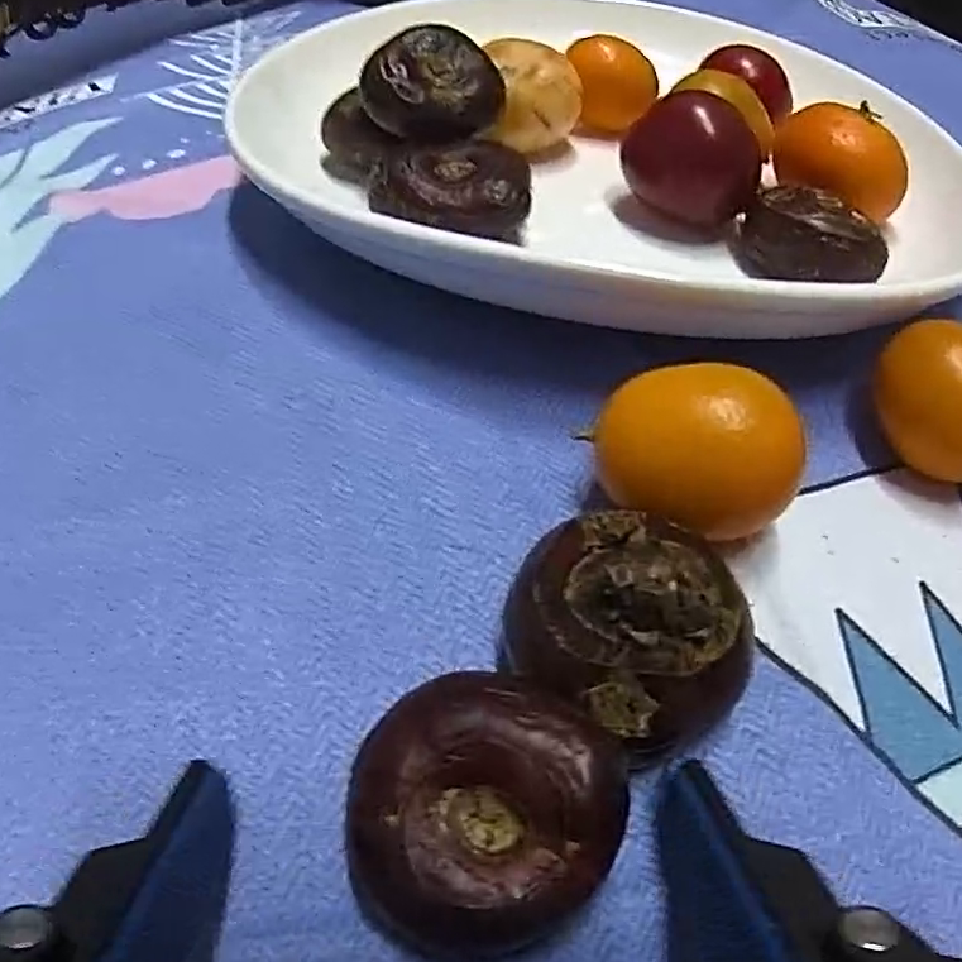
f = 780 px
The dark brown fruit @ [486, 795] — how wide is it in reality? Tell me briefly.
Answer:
3.9 cm, roughly.
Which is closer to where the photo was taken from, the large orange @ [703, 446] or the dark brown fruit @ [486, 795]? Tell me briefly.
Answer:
The dark brown fruit.
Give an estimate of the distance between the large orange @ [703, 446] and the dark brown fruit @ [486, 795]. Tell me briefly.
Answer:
About 7.1 cm, straight-line.
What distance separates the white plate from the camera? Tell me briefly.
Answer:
Looks like 14.1 cm.
